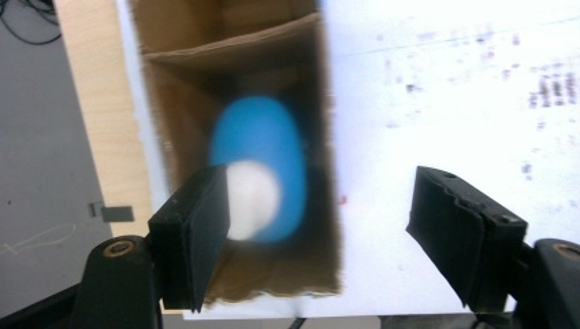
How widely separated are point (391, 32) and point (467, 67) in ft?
0.27

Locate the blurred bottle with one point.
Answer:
[263, 147]

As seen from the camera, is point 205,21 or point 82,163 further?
point 82,163

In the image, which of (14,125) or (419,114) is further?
(14,125)

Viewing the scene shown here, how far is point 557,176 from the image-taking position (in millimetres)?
297

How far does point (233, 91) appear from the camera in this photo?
29.3 cm

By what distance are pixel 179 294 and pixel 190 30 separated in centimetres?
20.4

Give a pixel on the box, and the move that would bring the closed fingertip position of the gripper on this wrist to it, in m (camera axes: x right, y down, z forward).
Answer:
(178, 89), offset (-0.081, -0.055, 0.076)

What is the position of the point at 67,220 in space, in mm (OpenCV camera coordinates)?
(-878, 217, 1161)

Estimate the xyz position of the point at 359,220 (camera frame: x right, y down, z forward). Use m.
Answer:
(0.077, 0.061, 0.331)

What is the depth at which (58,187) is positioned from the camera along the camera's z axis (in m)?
1.14

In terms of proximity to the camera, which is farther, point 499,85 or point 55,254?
point 55,254

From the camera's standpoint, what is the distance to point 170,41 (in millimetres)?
189

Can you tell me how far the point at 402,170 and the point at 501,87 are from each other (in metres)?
0.12

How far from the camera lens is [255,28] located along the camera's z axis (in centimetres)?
30.1

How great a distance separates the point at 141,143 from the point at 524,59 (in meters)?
0.42

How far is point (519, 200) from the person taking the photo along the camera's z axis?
30.6 cm

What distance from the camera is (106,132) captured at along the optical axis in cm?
36.9

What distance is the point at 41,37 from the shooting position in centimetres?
104.1
